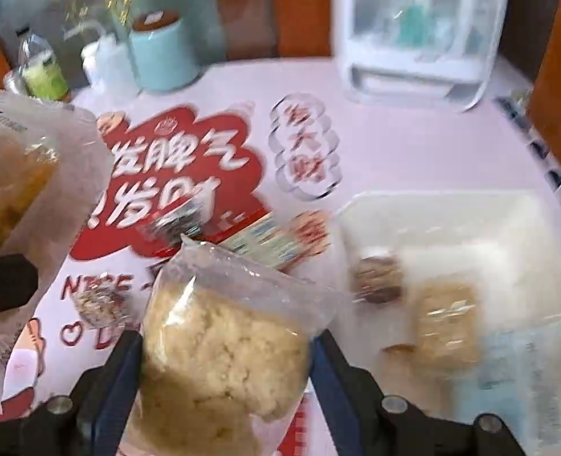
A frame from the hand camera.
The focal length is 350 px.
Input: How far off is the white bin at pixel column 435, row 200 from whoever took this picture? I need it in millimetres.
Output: 311 mm
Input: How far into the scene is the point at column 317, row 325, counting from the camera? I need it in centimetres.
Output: 11.0 cm
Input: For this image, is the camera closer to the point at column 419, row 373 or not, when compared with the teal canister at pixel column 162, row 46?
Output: Yes
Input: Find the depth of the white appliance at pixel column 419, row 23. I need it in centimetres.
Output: 43.3 cm
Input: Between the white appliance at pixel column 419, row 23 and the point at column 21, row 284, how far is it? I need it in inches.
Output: 22.1 in
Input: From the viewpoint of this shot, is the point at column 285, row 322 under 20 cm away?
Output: Yes
